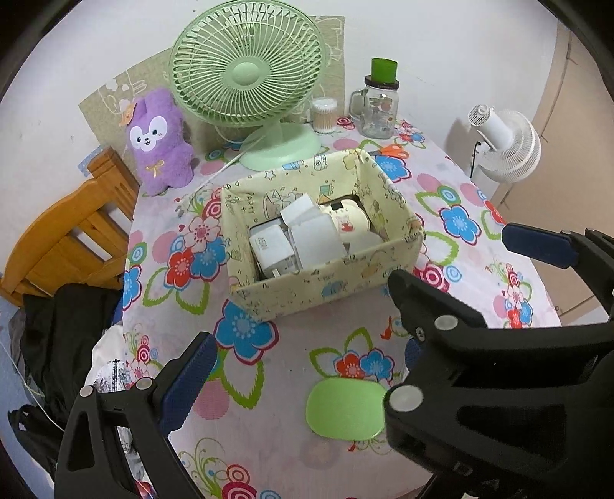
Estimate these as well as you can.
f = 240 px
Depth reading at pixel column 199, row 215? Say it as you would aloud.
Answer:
Fifteen inches.
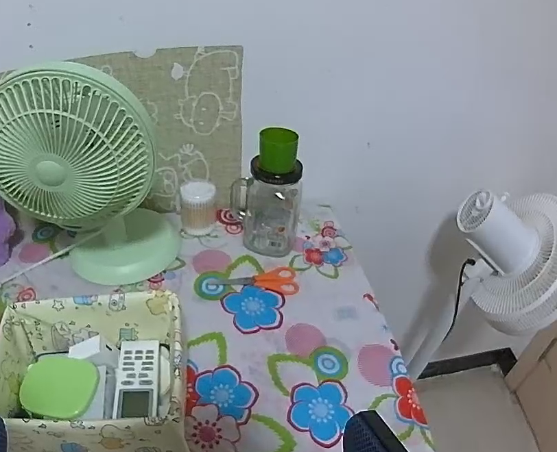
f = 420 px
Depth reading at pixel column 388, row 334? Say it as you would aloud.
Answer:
Twenty-one inches.
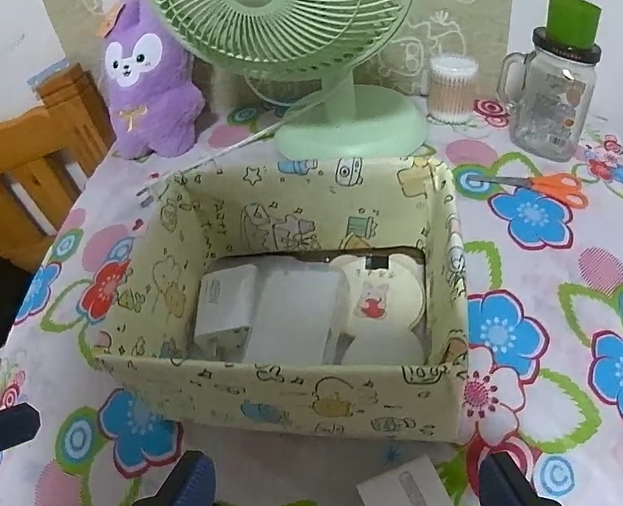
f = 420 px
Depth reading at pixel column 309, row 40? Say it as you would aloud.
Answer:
Twelve inches.
